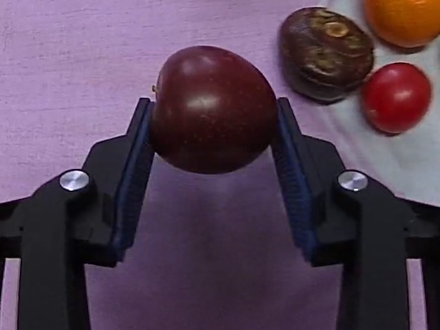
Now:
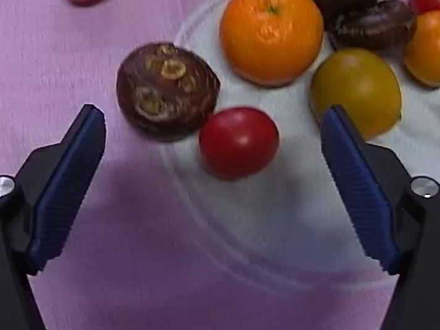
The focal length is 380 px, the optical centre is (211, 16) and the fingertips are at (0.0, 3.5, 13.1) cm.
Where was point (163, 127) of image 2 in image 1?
[336, 83]
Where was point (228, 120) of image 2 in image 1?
[390, 76]
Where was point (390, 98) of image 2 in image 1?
out of view
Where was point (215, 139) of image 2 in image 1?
[379, 93]
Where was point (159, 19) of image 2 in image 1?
out of view
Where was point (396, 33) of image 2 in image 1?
out of view
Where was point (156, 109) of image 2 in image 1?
[329, 65]
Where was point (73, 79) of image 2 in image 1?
[222, 46]
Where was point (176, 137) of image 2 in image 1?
[340, 94]
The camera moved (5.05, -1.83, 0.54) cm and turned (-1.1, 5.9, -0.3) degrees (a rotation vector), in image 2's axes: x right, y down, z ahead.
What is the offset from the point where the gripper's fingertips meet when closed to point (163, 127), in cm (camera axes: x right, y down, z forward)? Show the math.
Same point in image 1: (336, 83)
Lens distortion: small
With the camera's turn undone = (336, 83) rotated by (1.1, -5.9, 0.3) degrees = (293, 74)
Parallax in x = 293 − 163 = 130 px
Pixels from centre = 293 − 211 = 82 px
Depth = (focal length × move right − pixels from centre × move ahead) / parallax = (380 × 5.05 − 82 × 0.54) / 130 = (1919 − 44.28) / 130 = 1874.72 / 130 = 14.4 cm
Right of the camera ≈ -1.9 cm
Down from the camera ≈ 4.4 cm
Offset = (right, down, depth) − fingertips = (-1.9, 4.4, 14.4) − (0.0, 3.5, 13.1) = (-1.9, 0.9, 1.3) cm
Between the fingers? maybe
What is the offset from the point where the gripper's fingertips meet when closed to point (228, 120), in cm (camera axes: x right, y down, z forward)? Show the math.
Same point in image 1: (390, 76)
Lens distortion: too large to triangulate
Depth by eye ≈ 13.6 cm
Right of the camera = (x − centre x) × depth / focal length = (228 − 211) × 13.6 / 380 = 0.6 cm
Down from the camera = (y − centre y) × depth / focal length = (120 − 16) × 13.6 / 380 = 3.7 cm
Offset = (right, down, depth) − fingertips = (0.6, 3.7, 13.6) − (0.0, 3.5, 13.1) = (0.6, 0.2, 0.5) cm
Between the fingers? yes
